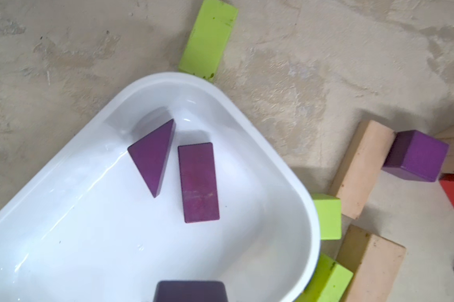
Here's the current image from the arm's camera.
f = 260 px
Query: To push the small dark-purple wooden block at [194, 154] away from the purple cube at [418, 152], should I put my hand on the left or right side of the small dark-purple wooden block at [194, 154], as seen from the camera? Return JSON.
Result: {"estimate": "right"}
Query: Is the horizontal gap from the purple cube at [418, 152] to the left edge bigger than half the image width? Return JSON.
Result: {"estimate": "yes"}
